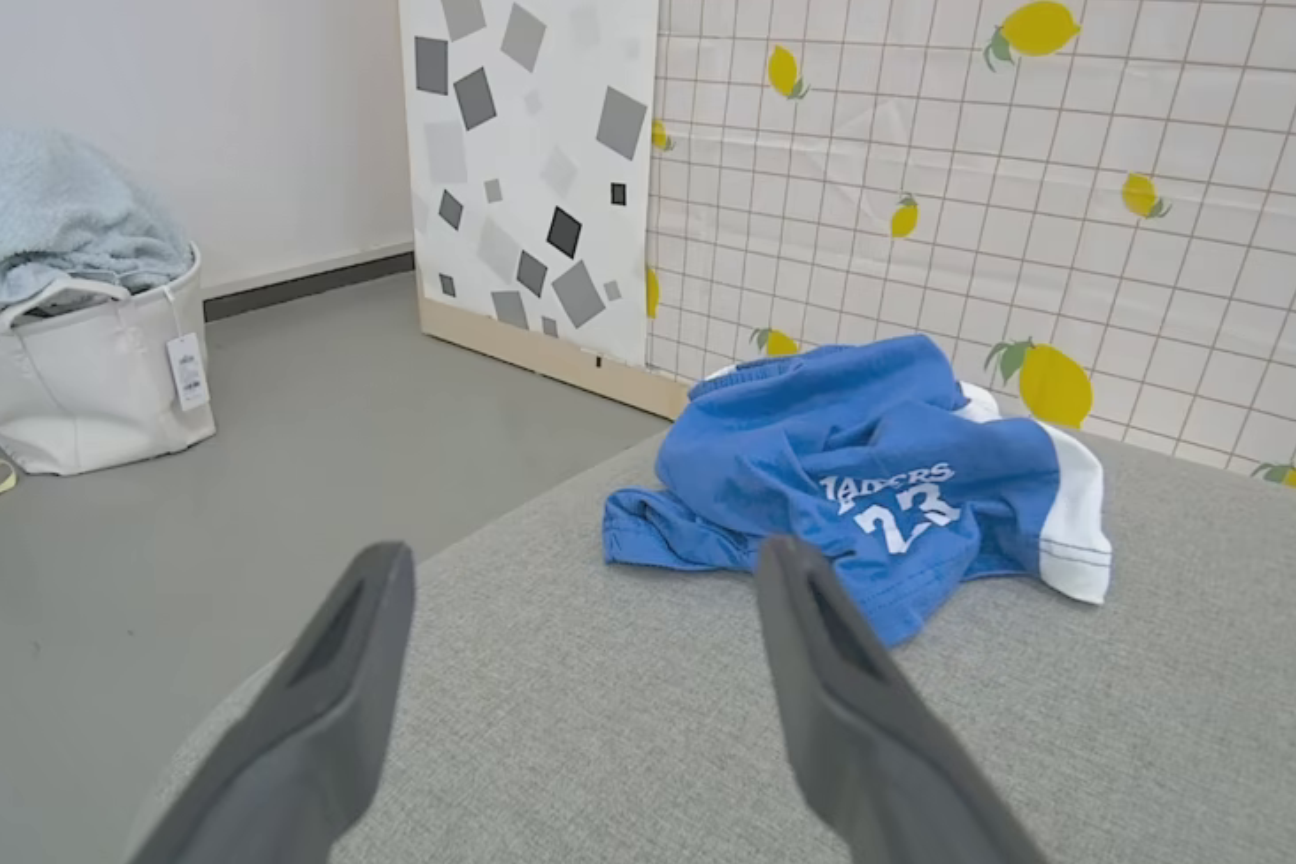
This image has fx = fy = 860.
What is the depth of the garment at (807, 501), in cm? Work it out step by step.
Physical size ~ 20.3 cm
Opposite edges: (603, 527), (1099, 465)
Size in the image = sqrt((1099 - 603)**2 + (527 - 465)**2) = 500 px
Distance from the camera = focal length * physical size / size in the image = 860 * 20.3 / 500 = 34.9 cm
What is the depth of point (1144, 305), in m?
0.855
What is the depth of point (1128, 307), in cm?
86.4
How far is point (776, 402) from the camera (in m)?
0.401
